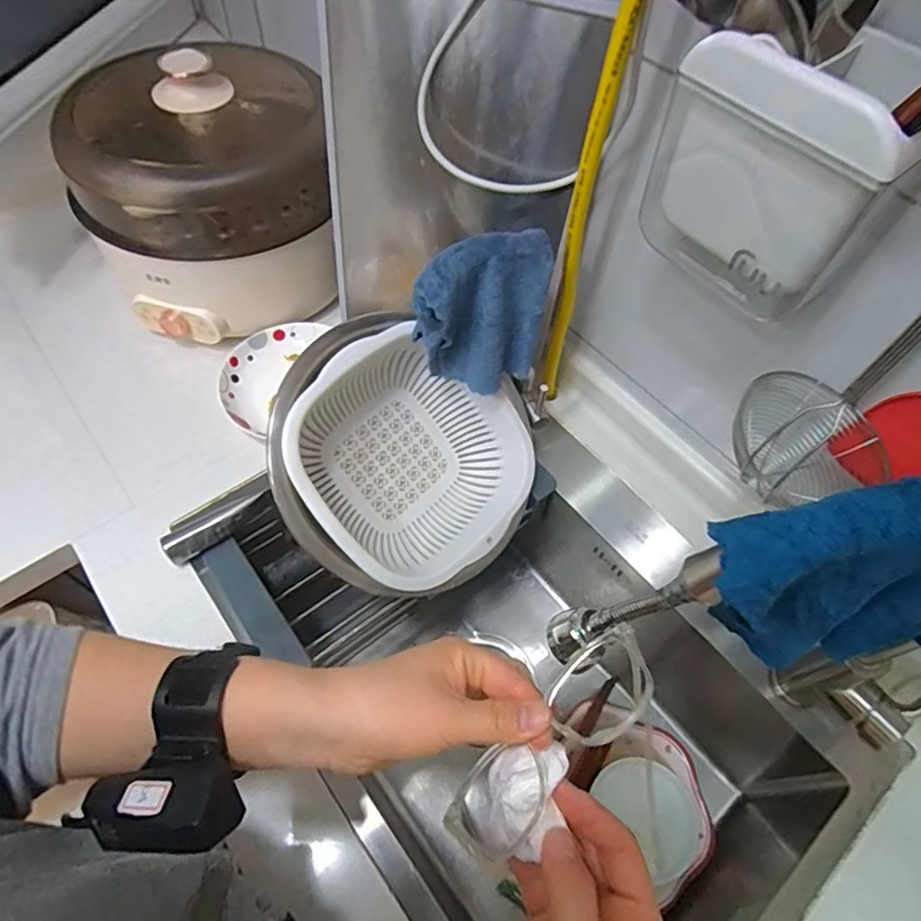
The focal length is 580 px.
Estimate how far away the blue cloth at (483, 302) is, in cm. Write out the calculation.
Endpoints: (485, 232), (485, 395)
Actual size ≈ 15.9 cm
Size in pixels = 395 - 232 = 163 px
Distance = focal length · actual size / size in pixels = 580 · 15.9 / 163 = 56.6 cm
